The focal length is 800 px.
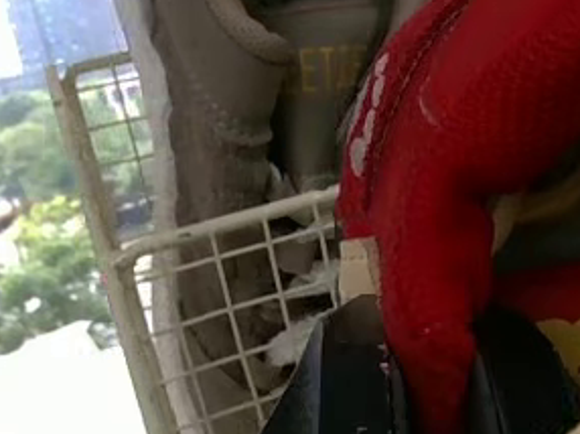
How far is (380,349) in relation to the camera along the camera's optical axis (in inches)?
2.90

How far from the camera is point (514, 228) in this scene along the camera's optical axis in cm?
8.5

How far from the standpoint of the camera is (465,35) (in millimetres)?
78

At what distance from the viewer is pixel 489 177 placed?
0.071 meters

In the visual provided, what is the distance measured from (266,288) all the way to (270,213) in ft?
0.068

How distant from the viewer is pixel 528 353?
0.233 ft

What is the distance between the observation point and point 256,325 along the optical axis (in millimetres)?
196

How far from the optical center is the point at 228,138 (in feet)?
0.600

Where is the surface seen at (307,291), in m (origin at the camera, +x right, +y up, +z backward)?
(0.004, -0.018, -0.190)

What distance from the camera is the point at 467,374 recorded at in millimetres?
70

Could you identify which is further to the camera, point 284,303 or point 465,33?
point 284,303

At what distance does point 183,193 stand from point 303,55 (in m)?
0.042

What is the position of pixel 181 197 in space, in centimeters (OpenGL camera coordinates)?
(-2.5, 0.4, -19.1)

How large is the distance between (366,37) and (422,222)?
122 millimetres

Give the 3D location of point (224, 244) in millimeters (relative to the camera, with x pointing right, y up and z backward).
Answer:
(-15, -7, -187)

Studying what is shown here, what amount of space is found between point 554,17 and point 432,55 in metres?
0.018

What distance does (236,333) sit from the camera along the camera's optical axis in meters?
0.196

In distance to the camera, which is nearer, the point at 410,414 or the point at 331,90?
the point at 410,414

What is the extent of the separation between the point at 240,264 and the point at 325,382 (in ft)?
0.397

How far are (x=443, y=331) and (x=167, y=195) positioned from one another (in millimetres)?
133
